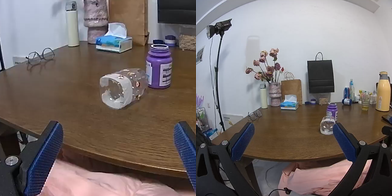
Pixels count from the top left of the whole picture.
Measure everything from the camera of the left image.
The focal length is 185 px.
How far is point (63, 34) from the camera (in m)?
1.192
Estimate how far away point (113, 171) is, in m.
0.317
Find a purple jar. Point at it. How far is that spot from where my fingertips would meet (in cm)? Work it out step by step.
Where the fingertips would meet: at (119, 123), depth ≈ 12.9 cm
Purple jar: at (159, 66), depth ≈ 42.3 cm
Ahead = object depth − fingertip depth = 42.3 − 12.9 = 29.4 cm
Right of the fingertips ≈ 9.4 cm
Down from the fingertips ≈ -5.1 cm
Distance = √(ahead² + right² + down²) = √(29.4² + 9.4² + (-5.1)²) = 31.3 cm
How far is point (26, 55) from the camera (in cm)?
139.1
